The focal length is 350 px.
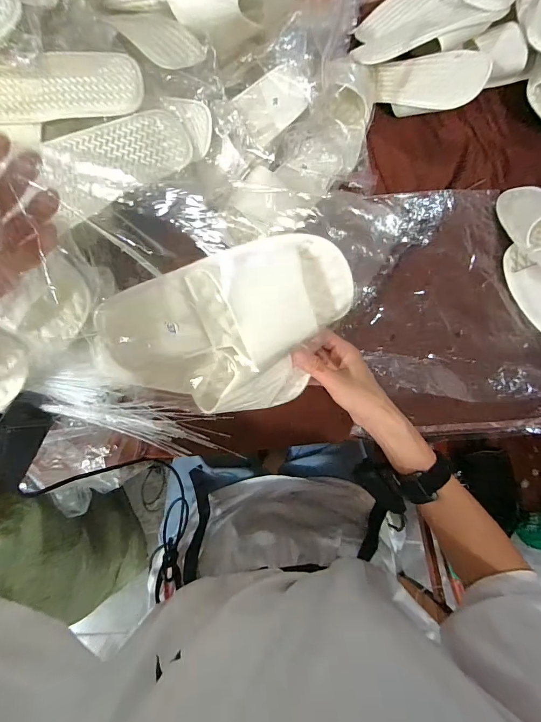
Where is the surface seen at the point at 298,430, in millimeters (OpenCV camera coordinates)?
(57, 141, 706)

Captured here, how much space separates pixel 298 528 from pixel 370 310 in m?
0.33

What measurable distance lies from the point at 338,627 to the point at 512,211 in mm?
601

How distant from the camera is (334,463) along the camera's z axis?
0.63m

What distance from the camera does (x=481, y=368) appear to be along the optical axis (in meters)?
0.47

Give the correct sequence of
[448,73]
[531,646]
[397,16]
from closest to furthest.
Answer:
[531,646] → [448,73] → [397,16]

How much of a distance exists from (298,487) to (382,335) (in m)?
0.30

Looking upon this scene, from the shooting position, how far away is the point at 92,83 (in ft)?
1.44

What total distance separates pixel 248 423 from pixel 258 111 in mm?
528

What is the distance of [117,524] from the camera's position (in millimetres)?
967

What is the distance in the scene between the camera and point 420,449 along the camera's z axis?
0.36 meters

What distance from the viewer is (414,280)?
508 mm

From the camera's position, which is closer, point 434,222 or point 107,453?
point 107,453

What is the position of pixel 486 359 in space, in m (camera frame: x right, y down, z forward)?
(0.297, -0.002, 0.474)

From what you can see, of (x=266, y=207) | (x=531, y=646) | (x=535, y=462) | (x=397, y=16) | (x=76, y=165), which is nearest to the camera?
(x=531, y=646)

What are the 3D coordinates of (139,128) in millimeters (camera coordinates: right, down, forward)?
(-169, -298, 444)

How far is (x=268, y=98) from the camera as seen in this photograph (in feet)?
1.62

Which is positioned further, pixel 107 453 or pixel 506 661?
pixel 107 453

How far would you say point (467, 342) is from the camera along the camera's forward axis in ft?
1.58

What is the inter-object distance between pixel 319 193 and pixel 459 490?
440 mm

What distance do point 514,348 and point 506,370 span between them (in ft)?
0.11

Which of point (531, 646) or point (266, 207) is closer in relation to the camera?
point (531, 646)

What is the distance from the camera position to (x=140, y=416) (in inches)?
17.63
